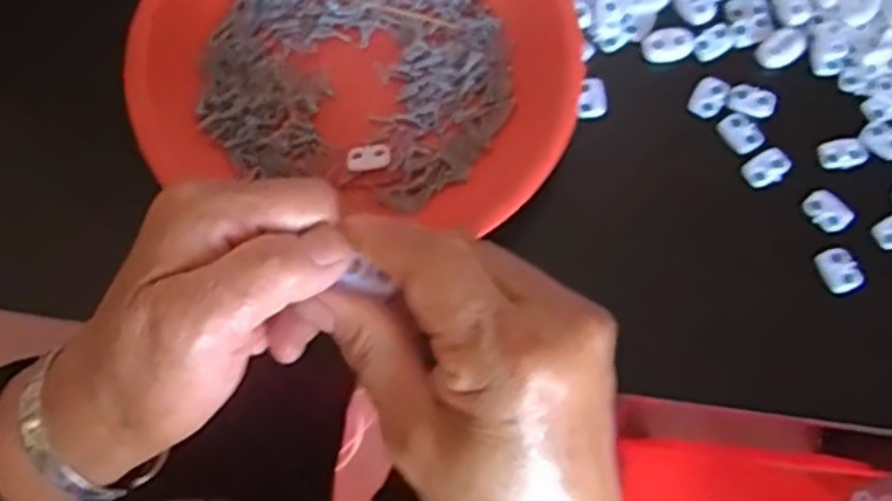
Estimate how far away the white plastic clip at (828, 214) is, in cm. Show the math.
Endpoints: (809, 194), (844, 229)
Real size ≈ 2.2 cm
Size in pixels = √((844 − 809)² + (229 − 194)²) = 49 px
Focal length ≈ 790 px
Depth = focal length × real size / size in pixels = 790 × 2.2 / 49 = 35.5 cm
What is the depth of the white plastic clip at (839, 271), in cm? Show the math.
Endpoints: (827, 249), (851, 292)
Real size ≈ 2.1 cm
Size in pixels = √((851 − 827)² + (292 − 249)²) = 49 px
Depth = focal length × real size / size in pixels = 790 × 2.1 / 49 = 33.9 cm
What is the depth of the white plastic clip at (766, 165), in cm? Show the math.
Endpoints: (746, 181), (787, 156)
Real size ≈ 2.2 cm
Size in pixels = √((787 − 746)² + (181 − 156)²) = 48 px
Depth = focal length × real size / size in pixels = 790 × 2.2 / 48 = 36.2 cm
